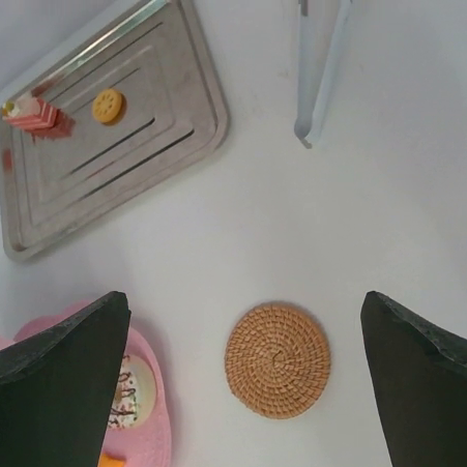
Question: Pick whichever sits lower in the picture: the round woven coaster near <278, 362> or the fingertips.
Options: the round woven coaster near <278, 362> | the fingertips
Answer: the round woven coaster near <278, 362>

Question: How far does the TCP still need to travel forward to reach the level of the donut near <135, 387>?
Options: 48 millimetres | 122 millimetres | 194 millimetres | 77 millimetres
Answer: 77 millimetres

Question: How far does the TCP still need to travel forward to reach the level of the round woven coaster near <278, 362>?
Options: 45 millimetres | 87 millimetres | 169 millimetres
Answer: 87 millimetres

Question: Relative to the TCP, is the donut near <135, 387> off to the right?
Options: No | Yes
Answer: No

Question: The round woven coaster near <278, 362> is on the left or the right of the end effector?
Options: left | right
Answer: right

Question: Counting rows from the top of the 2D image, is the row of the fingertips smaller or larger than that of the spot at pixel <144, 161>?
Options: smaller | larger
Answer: larger

